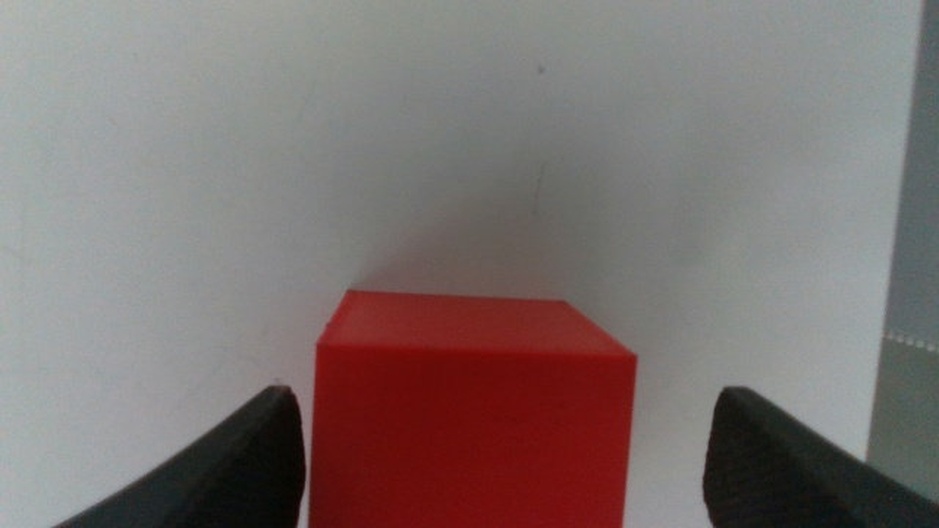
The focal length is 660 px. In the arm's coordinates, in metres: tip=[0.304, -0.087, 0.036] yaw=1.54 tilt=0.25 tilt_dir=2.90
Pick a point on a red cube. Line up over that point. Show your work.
Red cube: pixel (473, 411)
Where the gripper would land: (507, 439)
Error right in the image ≈ -0.007 m
Error up in the image ≈ 0.012 m
Image right, in the arm's axes = (cos(yaw), sin(yaw)) = (cos(1.54), sin(1.54)) = (0.031, 1.000)
Image up, in the arm's axes = (-sin(yaw), cos(yaw)) = (-1.000, 0.031)
Move = error right * image right + error up * image up = -0.007 * (0.031, 1.000) + 0.012 * (-1.000, 0.031) = (-0.012, -0.007) m
New position = tip + move = (0.304, -0.087) + (-0.012, -0.007) = (0.292, -0.094) m
Length of the move = sqrt((-0.012)^2 + (-0.007)^2) = 0.014 m
Lined up to begin with (within 0.02 m)? 0.014 < 0.02, so yes
